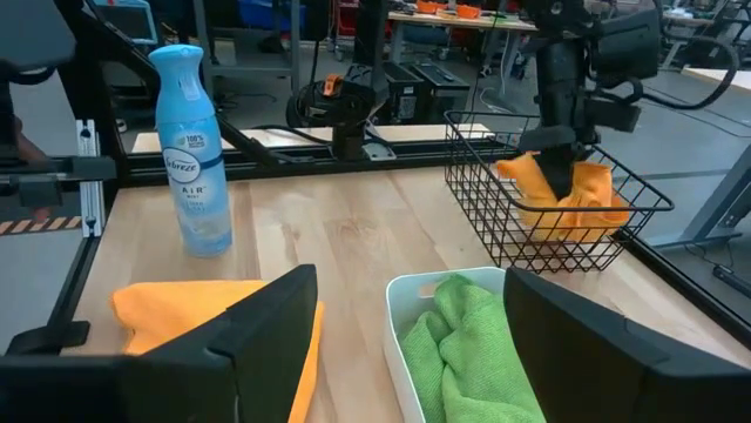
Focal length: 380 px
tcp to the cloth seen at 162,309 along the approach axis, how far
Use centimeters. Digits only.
20.1
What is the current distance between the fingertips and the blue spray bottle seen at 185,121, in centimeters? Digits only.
33.7
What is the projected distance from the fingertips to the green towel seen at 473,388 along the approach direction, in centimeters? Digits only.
12.5
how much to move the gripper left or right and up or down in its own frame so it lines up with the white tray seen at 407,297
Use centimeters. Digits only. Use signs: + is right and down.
1.8, 15.1
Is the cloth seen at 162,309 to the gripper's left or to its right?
left
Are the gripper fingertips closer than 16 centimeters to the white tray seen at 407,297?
No
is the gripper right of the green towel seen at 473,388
No
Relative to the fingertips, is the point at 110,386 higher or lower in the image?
Lower
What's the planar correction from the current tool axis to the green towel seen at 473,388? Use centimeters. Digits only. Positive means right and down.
6.2, 16.9
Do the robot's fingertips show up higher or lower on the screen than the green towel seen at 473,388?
Higher
